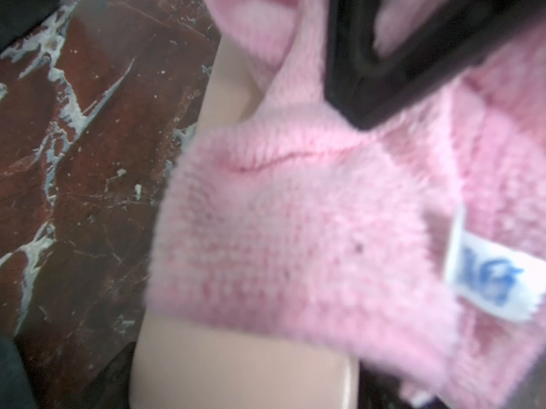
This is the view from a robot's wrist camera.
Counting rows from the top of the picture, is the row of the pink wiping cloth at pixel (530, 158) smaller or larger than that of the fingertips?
smaller
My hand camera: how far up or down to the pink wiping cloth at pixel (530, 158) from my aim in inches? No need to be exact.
up: 3
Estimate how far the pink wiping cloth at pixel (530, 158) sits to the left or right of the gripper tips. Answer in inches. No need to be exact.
right: 2
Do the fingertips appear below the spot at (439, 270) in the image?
yes
